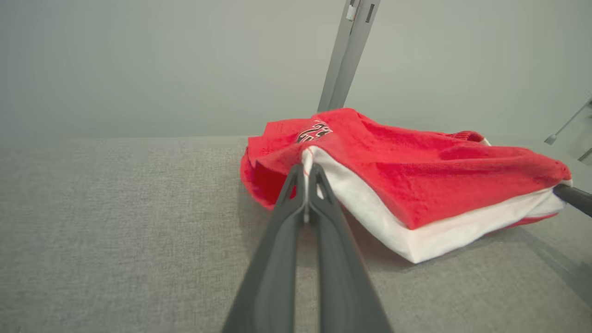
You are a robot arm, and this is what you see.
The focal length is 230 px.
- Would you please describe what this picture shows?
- A gripper in the foreground holds a red and white piece of fabric above a grey surface, with another dark tool at its right end and a pale wall behind.
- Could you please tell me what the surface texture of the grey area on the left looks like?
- Fine, woven fabric-like texture
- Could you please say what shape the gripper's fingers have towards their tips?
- Long and tapered, narrowing towards the tips
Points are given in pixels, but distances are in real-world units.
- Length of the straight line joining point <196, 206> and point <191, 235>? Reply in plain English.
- A string stretched from point <196, 206> to point <191, 235> would measure 26 mm.
